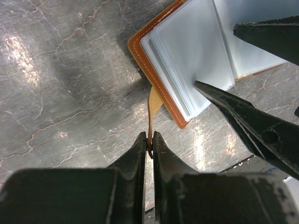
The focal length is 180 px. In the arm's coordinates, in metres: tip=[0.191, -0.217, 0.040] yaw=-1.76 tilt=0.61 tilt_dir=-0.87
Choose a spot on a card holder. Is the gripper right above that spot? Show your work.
Card holder: pixel (152, 70)
Where the gripper would land: (137, 121)
Offset right in the image ≈ 0.010 m
Offset up in the image ≈ 0.051 m
Image right, in the arm's axes = (cos(yaw), sin(yaw)) = (cos(-1.76), sin(-1.76)) = (-0.188, -0.982)
Image up, in the arm's axes = (-sin(yaw), cos(yaw)) = (0.982, -0.188)
Move = offset right × image right + offset up × image up = 0.010 × (-0.188, -0.982) + 0.051 × (0.982, -0.188) = (0.048, -0.019) m
Goal = tip + move = (0.191, -0.217) + (0.048, -0.019) = (0.239, -0.236) m
Length of the move = √(0.048² + (-0.019)²) = 0.052 m
Lined up (within 0.02 m)? 0.052 ≥ 0.02, so no
